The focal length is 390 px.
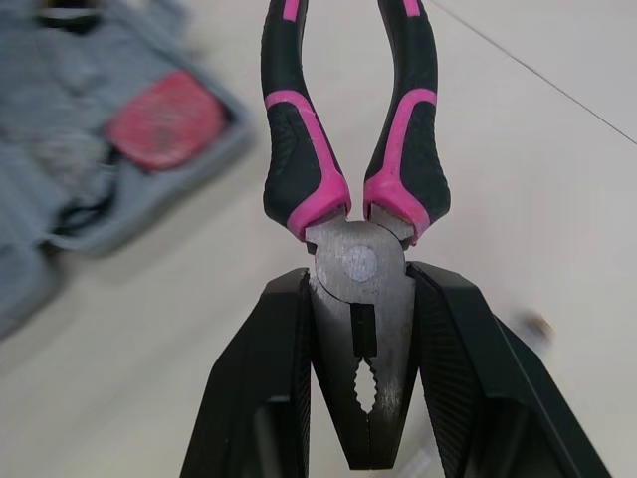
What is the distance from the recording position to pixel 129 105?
0.230 meters

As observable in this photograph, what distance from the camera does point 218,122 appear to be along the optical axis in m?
0.224

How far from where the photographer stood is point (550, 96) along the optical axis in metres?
0.266

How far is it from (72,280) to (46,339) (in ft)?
0.097

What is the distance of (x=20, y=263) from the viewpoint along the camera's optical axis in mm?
192

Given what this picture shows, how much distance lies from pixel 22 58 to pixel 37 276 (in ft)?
0.539

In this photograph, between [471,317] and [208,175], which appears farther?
[208,175]

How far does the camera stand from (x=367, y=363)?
8.1 cm

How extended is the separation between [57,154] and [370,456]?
0.230 meters

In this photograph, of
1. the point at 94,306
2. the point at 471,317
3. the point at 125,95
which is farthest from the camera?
the point at 125,95

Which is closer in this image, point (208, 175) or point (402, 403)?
point (402, 403)

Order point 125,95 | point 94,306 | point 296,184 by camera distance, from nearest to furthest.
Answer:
point 296,184, point 94,306, point 125,95

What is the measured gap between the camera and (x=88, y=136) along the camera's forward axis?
8.99 inches

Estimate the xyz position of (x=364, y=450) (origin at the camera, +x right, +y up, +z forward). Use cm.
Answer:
(0.9, -4.4, 8.3)

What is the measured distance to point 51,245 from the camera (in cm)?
19.8

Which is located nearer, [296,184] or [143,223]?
[296,184]

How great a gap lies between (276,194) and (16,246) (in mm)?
176

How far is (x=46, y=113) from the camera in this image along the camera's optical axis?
0.237 m

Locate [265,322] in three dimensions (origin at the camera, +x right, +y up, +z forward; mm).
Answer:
(-10, -14, 69)

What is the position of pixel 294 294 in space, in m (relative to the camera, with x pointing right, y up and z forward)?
(-0.005, -0.010, 0.075)

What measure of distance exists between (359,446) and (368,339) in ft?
0.077

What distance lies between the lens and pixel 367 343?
0.264 feet

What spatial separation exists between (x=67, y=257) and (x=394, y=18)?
191mm
